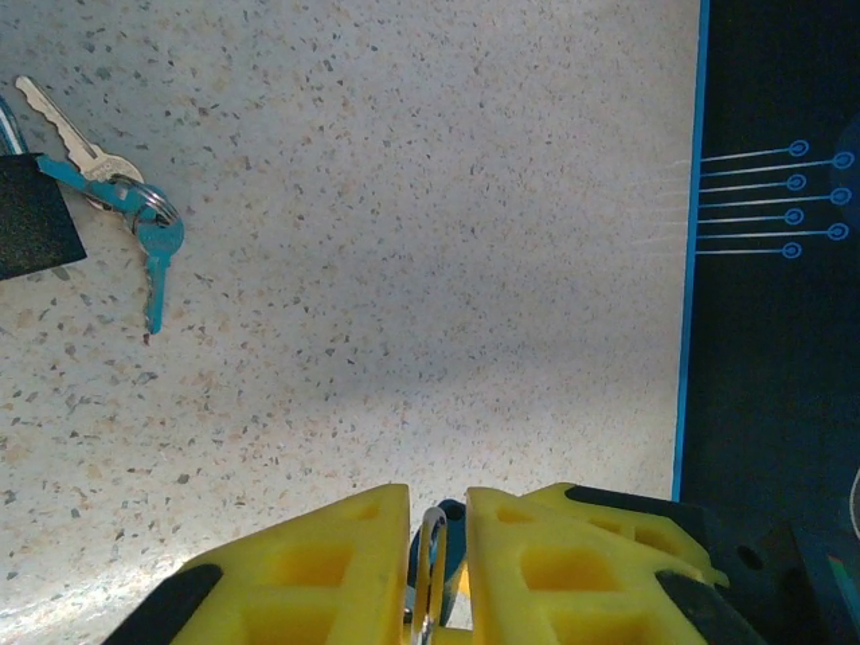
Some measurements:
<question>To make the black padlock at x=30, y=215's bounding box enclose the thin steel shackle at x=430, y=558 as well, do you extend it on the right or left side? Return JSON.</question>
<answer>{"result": "right"}</answer>
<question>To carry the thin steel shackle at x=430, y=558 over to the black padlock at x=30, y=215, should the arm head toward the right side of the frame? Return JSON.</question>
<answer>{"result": "no"}</answer>
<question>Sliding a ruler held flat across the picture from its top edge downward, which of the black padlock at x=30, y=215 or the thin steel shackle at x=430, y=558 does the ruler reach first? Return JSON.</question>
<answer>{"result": "the black padlock"}</answer>
